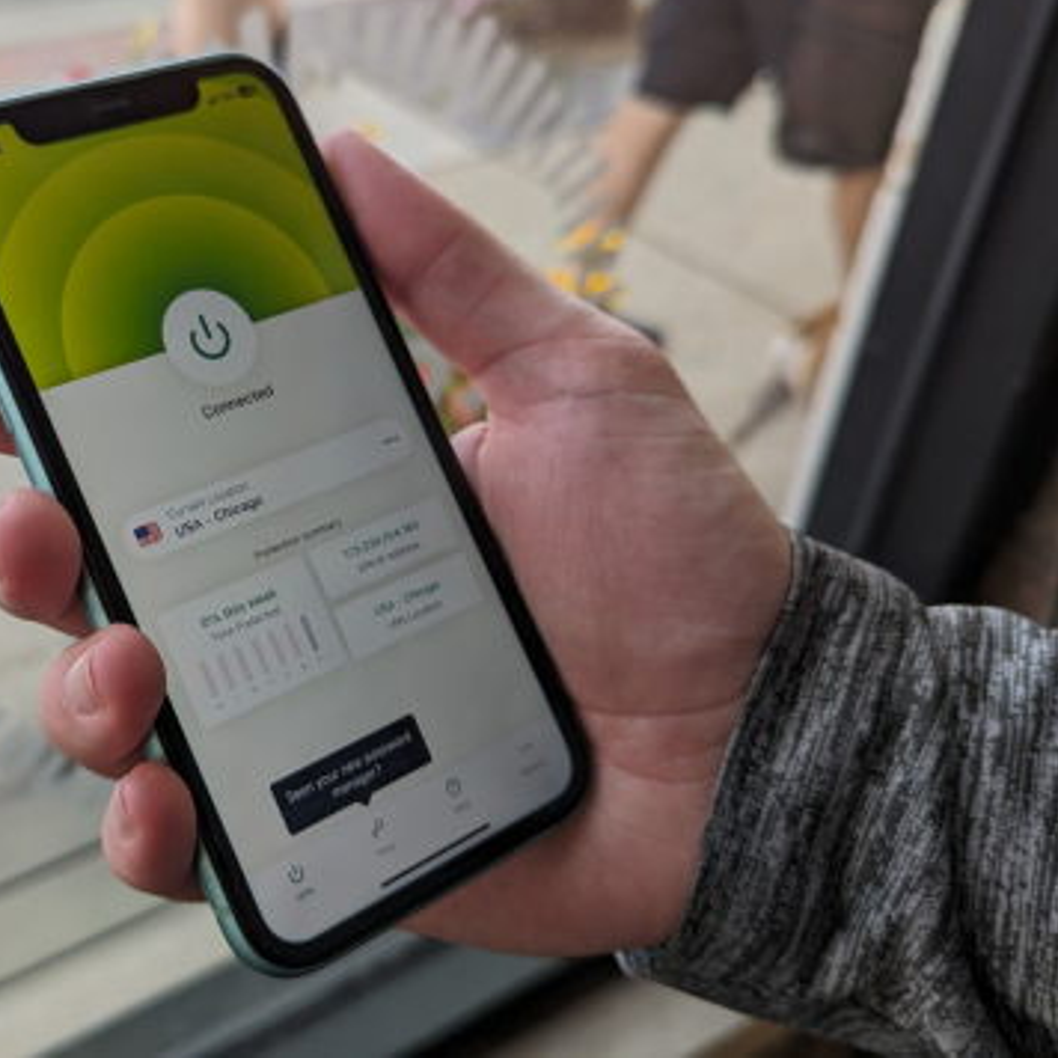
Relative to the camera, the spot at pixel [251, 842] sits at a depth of 26.9 cm.
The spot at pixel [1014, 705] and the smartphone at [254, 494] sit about 13.0 cm from each other.
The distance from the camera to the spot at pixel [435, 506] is 30.1 cm.
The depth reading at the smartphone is 28.3 cm.
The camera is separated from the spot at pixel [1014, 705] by 28.1 cm.
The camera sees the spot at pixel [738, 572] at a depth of 29.4 cm.
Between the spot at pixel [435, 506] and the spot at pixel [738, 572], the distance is 5.3 cm.
